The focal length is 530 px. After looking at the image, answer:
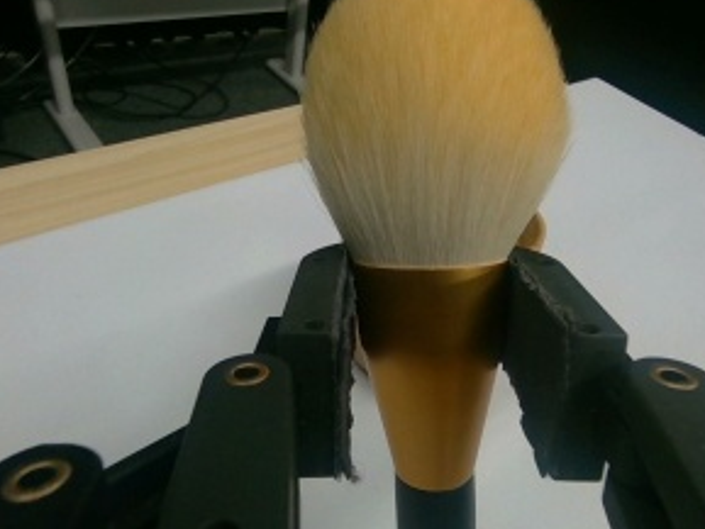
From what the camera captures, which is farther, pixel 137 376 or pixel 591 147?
pixel 591 147

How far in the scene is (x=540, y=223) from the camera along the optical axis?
0.230 meters

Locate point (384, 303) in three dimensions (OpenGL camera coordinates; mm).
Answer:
(5, -6, -89)

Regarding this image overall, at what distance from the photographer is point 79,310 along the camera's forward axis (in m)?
0.256

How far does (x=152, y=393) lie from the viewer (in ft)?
0.754

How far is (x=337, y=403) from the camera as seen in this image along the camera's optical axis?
7.3cm

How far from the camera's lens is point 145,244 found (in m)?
0.293

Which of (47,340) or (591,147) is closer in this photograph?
(47,340)

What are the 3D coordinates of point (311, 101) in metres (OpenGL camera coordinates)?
(-0.006, 0.025, -0.082)

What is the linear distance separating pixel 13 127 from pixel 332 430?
1.735m

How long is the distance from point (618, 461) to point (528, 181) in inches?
1.66

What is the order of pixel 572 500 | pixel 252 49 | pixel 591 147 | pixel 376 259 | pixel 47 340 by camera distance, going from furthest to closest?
pixel 252 49, pixel 591 147, pixel 47 340, pixel 572 500, pixel 376 259

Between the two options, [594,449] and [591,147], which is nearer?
[594,449]

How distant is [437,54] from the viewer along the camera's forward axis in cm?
7.4

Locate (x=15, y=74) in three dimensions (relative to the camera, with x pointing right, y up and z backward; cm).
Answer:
(-103.5, 58.8, -166.8)

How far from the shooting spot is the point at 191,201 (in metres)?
0.324

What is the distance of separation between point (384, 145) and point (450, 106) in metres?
0.011

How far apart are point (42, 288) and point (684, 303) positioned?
1.196 feet

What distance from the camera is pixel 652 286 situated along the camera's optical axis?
0.330m

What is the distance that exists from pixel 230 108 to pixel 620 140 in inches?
57.73

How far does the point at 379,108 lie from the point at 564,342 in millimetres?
41

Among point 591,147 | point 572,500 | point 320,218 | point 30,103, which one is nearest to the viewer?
point 572,500

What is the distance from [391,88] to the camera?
0.075 meters
